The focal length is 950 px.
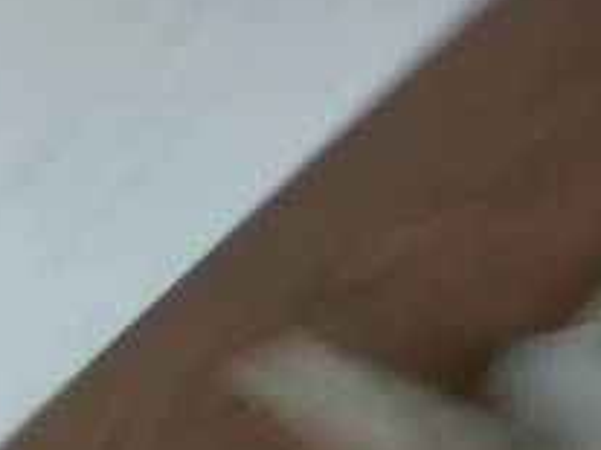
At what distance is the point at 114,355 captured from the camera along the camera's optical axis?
2.141 ft

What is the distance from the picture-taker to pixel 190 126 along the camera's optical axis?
603 millimetres

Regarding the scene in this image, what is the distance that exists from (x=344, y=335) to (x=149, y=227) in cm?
15.9

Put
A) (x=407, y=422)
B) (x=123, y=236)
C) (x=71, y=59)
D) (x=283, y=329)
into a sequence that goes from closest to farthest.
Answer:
(x=407, y=422), (x=71, y=59), (x=283, y=329), (x=123, y=236)

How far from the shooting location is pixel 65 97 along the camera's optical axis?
1.819 feet

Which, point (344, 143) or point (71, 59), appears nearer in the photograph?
point (71, 59)

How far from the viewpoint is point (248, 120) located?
621mm

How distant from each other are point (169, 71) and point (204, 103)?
0.03 metres

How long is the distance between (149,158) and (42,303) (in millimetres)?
125

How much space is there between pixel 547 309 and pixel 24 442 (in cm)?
37.5

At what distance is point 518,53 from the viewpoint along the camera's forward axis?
1.981ft

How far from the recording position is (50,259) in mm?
609

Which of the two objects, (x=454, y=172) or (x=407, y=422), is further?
(x=454, y=172)

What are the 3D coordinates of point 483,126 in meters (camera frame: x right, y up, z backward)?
(0.105, 0.058, -0.585)

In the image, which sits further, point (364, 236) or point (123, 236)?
point (123, 236)

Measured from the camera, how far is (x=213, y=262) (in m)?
0.65

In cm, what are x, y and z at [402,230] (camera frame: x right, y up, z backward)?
(5.7, -0.4, -57.5)

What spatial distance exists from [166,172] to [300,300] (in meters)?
0.12

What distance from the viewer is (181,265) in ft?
2.16

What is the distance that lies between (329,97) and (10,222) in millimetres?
225

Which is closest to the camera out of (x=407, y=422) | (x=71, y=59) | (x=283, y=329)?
(x=407, y=422)

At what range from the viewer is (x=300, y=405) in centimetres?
54.1

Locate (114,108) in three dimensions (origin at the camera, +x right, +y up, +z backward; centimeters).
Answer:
(-11.5, 7.1, -57.4)
